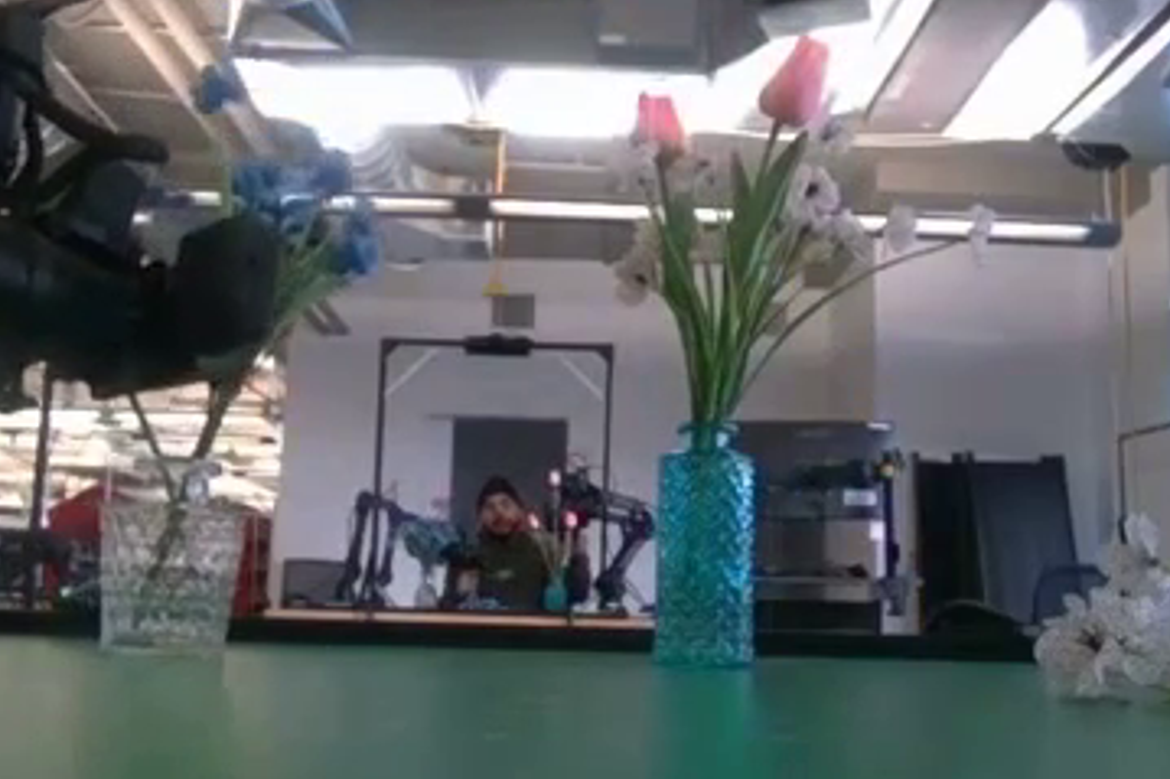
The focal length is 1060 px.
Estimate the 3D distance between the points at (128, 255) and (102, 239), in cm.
1.5
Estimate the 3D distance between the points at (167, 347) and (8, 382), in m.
0.086
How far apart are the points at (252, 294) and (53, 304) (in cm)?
8.4
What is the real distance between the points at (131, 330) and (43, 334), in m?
0.049
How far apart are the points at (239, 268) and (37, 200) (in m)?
0.115
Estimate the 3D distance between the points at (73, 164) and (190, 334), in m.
0.109
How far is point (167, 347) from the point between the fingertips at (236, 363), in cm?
7.9
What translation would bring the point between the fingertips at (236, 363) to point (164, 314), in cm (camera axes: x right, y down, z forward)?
-0.4, -1.2, -9.4
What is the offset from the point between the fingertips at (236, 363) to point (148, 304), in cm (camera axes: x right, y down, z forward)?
-1.0, -1.6, -9.7
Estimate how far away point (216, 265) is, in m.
0.487
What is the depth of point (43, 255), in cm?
46.2
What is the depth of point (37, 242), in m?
0.462
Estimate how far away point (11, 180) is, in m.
0.521
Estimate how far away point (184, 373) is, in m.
0.529
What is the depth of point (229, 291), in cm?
48.1
